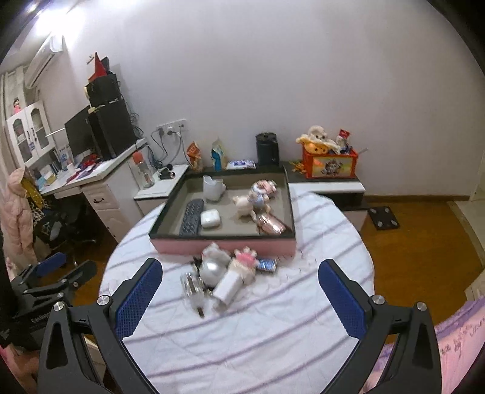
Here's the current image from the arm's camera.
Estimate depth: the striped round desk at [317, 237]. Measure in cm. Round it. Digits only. 34
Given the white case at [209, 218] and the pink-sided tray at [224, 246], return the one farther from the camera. white case
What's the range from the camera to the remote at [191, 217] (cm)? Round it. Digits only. 42
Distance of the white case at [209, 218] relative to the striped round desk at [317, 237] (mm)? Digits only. 228
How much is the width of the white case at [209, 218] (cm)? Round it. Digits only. 4
